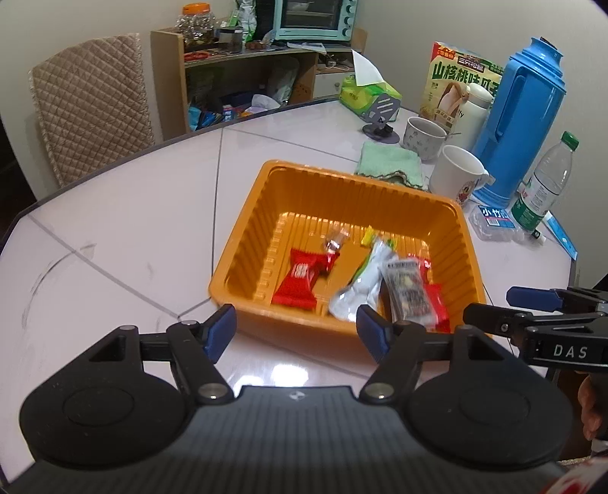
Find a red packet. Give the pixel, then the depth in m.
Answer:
[298, 279], 0.290 m

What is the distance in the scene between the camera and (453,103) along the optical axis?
0.540 metres

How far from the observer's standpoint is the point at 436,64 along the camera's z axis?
1.614 feet

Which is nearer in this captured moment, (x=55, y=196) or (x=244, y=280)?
(x=244, y=280)

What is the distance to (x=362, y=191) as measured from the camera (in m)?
0.355

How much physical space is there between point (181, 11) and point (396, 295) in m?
1.307

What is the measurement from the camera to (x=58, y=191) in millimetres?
381

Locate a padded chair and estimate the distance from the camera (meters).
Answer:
(91, 103), 0.711 meters

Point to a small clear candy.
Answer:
[334, 241]

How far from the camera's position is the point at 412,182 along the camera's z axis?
1.444ft

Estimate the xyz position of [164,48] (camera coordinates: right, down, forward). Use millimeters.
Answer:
(-472, -689, 763)

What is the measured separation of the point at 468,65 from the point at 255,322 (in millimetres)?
669

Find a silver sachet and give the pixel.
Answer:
(361, 289)

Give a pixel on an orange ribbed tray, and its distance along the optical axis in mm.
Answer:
(243, 243), 273 mm

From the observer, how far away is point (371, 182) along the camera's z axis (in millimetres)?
349

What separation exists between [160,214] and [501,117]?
56.2cm

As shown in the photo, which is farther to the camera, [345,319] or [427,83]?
[427,83]

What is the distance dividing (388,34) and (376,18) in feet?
0.330

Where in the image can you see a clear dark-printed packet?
(407, 293)

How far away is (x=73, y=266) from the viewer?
0.962 feet

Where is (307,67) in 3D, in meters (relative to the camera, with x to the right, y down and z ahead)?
(0.049, -0.753, 1.077)

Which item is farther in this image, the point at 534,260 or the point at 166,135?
the point at 166,135

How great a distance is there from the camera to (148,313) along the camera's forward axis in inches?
10.72
